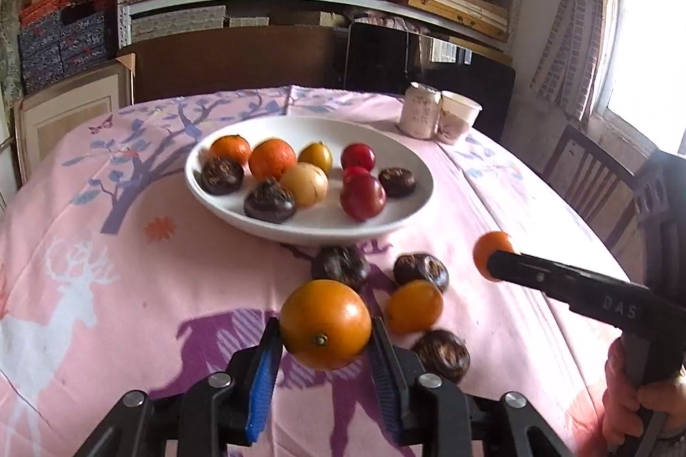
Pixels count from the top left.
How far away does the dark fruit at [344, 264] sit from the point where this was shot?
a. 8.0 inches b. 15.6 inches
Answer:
a.
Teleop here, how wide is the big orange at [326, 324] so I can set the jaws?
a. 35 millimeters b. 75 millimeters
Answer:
a.
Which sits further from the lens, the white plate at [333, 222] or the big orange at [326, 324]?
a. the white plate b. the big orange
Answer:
a.
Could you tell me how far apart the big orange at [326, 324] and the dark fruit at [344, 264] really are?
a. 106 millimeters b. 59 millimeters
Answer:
a.
